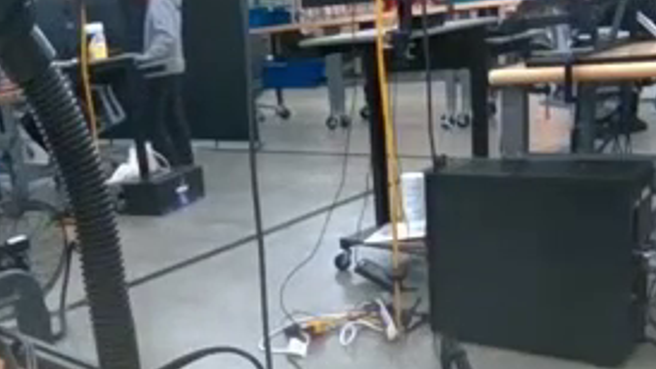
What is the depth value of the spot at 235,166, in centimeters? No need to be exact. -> 599 centimetres
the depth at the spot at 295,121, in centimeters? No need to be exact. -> 680 centimetres
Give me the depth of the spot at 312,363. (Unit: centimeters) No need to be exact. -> 252 centimetres
